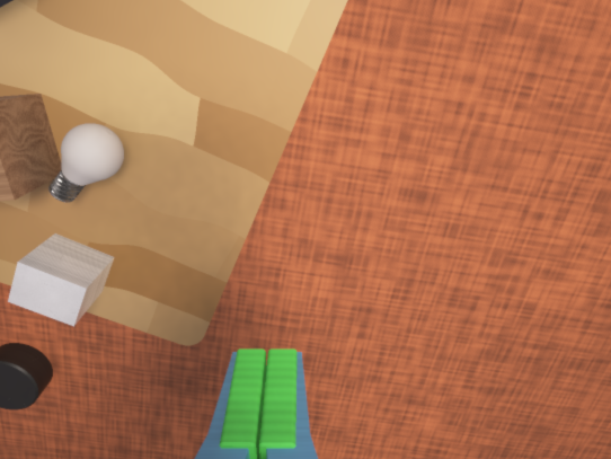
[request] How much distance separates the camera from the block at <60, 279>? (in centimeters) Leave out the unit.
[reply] 26
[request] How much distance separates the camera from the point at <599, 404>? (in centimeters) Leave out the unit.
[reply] 36
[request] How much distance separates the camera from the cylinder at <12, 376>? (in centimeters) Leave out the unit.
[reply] 32
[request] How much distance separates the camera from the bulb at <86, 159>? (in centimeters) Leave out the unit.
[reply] 24
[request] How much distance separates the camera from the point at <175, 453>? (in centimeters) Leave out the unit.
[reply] 39
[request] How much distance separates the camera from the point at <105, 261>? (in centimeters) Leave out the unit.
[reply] 29
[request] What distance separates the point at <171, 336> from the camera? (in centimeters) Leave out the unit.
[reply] 33
